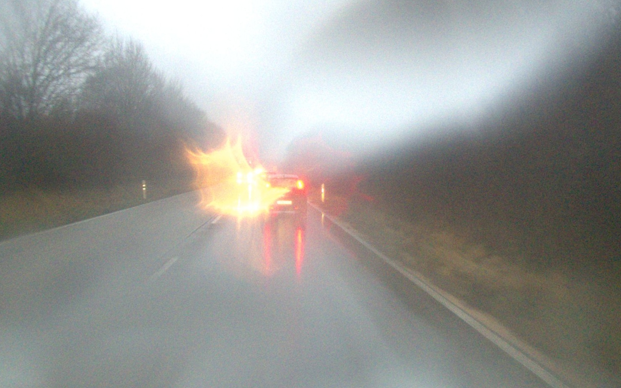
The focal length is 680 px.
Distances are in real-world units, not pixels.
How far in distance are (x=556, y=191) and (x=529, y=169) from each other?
2.53m

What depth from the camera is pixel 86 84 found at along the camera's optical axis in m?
35.5

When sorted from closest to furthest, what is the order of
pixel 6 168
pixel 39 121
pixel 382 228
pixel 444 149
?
pixel 382 228
pixel 6 168
pixel 39 121
pixel 444 149

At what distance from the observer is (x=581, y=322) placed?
696cm

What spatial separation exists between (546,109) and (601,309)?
11.0 metres

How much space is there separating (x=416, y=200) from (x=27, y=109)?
17.3 meters

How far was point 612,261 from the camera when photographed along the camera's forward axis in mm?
14072

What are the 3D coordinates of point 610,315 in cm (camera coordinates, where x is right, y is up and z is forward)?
(333, -128, 765)

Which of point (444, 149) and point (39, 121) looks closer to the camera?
point (39, 121)

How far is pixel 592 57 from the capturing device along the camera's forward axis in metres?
15.1

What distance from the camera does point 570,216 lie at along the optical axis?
15236 millimetres

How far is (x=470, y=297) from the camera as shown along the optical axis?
341 inches

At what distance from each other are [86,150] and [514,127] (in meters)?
22.7

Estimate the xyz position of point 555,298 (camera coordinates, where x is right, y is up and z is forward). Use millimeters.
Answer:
(3022, -1226, 8473)

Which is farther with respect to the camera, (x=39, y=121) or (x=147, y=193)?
(x=147, y=193)

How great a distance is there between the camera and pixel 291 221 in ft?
76.5

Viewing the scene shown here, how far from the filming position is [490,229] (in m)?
21.2

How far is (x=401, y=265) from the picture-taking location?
11550 mm

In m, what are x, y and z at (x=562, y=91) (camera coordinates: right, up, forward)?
(6.61, 2.56, 17.88)

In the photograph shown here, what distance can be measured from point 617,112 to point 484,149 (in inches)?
360

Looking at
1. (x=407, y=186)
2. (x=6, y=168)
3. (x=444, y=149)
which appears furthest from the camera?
(x=444, y=149)

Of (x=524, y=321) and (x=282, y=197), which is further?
(x=282, y=197)

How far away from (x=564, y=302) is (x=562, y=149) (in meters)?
10.4
